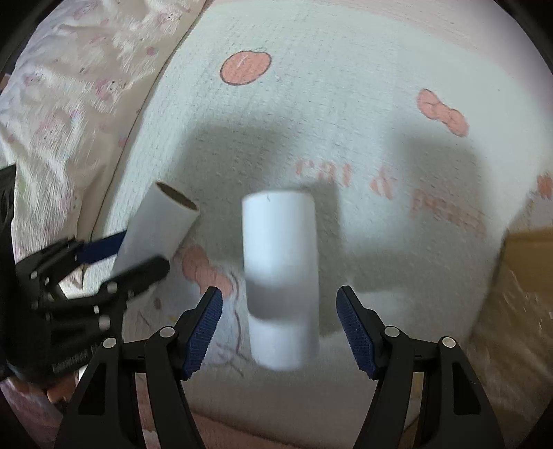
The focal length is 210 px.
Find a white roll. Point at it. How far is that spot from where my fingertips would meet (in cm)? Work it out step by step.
Where the fingertips would meet: at (278, 291), depth: about 12.9 cm
White roll: at (279, 228), depth: about 10.7 cm
Forward = object depth - fingertip depth = 10.7 - 12.9 = -2.2 cm
Right of the fingertips: about 0.0 cm
Down from the fingertips: about -3.9 cm
Straight-line distance = sqrt(forward^2 + right^2 + down^2) = sqrt((-2.2)^2 + 0.0^2 + (-3.9)^2) = 4.5 cm
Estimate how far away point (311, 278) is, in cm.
11.2
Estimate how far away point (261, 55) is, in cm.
15.0
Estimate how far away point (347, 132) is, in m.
0.142
